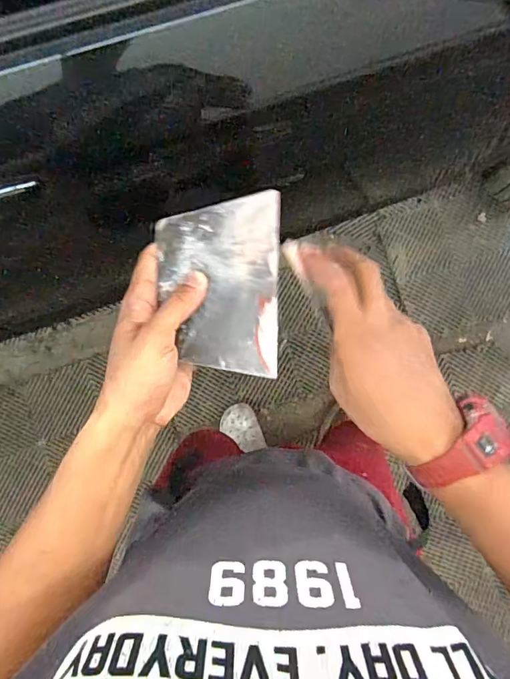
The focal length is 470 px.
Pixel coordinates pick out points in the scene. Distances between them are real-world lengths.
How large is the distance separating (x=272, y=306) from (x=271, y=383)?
3.819 feet

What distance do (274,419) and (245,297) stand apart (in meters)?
1.165

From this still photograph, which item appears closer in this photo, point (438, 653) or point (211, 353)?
point (438, 653)

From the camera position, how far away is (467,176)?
1.343m

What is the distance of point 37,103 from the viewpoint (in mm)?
852

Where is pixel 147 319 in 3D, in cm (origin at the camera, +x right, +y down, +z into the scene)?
(-8.3, -1.6, 36.3)

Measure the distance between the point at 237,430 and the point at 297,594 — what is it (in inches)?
45.15

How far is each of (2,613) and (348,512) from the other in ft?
0.945

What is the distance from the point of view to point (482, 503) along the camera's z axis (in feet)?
1.231

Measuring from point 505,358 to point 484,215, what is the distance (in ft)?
1.499

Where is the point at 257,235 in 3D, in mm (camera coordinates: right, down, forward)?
(2, -83, 376)

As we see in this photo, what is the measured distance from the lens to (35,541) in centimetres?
34.8

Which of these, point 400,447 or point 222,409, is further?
point 222,409

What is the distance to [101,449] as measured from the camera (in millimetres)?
353

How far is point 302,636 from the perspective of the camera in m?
0.278

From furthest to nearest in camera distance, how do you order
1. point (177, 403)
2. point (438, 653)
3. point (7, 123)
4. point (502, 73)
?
1. point (502, 73)
2. point (7, 123)
3. point (177, 403)
4. point (438, 653)

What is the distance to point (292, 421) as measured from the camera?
58.65 inches

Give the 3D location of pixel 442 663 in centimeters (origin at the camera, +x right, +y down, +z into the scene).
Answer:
(10.7, 18.5, 26.9)

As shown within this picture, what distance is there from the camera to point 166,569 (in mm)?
345

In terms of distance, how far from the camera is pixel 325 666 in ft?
0.842

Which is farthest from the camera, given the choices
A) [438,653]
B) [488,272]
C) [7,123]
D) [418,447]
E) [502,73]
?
[488,272]

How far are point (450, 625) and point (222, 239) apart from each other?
1.038 ft

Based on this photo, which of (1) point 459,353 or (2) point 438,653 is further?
(1) point 459,353
